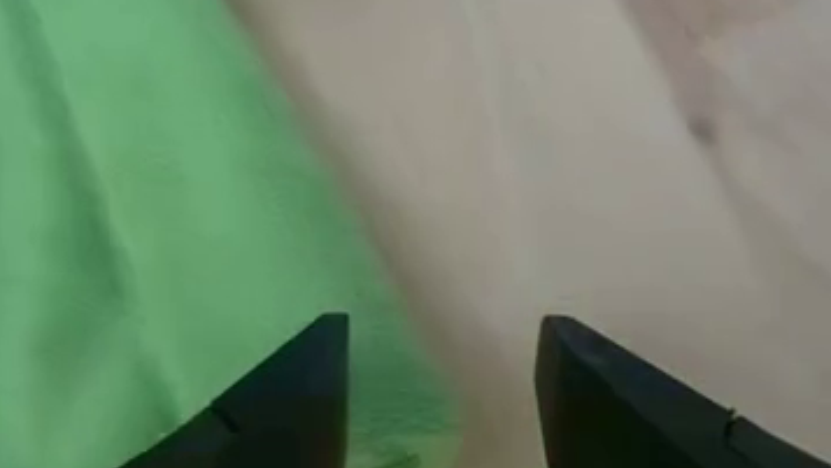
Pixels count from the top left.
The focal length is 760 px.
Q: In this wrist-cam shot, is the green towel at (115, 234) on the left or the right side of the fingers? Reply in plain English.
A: To line up with the green towel, the gripper must shift left.
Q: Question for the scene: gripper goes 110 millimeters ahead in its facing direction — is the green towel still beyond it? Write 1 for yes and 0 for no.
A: 0
